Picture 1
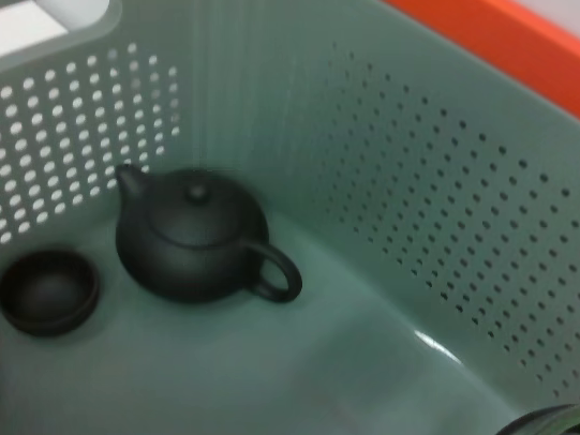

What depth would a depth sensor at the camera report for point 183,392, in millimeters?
324 millimeters.
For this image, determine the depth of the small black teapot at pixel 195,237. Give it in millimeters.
326 millimeters.
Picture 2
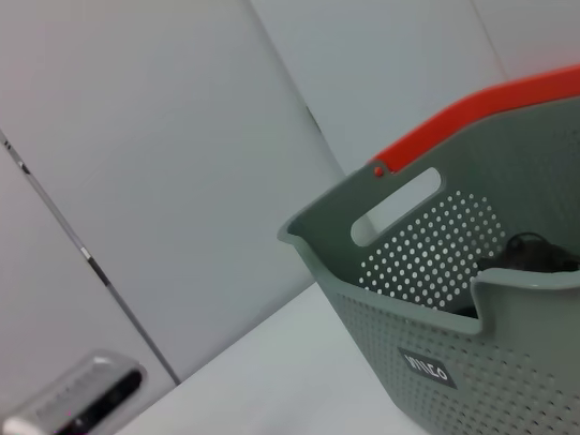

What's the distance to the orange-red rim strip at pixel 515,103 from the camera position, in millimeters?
577 millimeters.
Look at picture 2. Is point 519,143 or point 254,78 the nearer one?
Point 519,143.
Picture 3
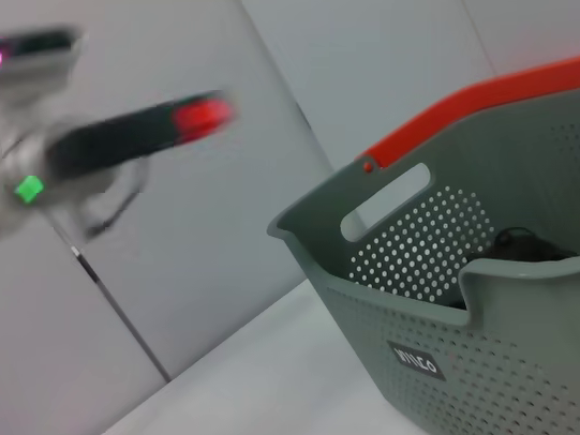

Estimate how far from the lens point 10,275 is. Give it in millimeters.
847 millimeters.
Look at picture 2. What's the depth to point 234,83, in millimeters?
927 millimeters.
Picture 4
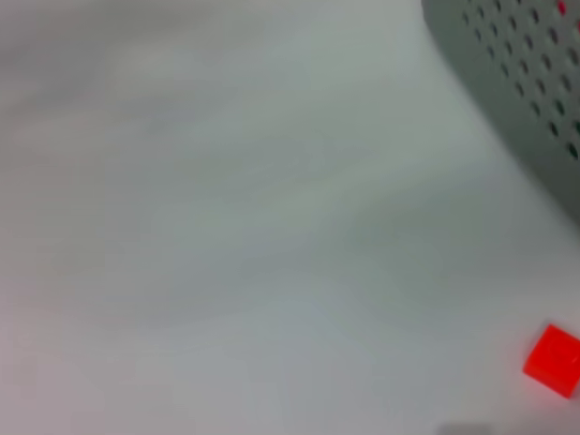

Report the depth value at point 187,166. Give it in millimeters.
277 millimeters.
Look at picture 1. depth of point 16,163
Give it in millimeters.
308 millimeters.
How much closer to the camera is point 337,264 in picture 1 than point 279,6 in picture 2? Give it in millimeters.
487 millimeters.
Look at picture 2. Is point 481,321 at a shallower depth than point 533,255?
Yes.
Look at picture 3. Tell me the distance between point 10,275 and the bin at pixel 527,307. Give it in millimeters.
726 millimeters.
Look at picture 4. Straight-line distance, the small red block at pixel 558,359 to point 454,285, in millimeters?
42 millimeters.
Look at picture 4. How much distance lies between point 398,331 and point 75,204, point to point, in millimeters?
144 millimeters.
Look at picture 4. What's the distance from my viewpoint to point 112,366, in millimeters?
230 millimeters.
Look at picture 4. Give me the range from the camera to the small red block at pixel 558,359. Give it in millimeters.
199 millimeters.
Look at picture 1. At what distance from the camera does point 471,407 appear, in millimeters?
337 millimeters.
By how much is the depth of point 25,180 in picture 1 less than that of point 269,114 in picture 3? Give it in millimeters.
636 millimeters.
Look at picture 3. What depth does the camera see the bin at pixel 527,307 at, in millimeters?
285 millimeters.
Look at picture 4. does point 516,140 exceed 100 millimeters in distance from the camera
Yes.
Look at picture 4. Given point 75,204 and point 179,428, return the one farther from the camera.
Point 75,204.
